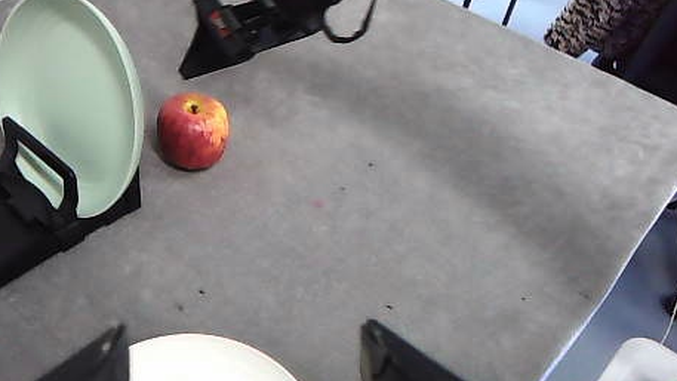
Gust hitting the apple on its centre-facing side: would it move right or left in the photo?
Left

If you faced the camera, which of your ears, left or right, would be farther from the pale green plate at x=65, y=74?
Left

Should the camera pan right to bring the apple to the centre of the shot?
No

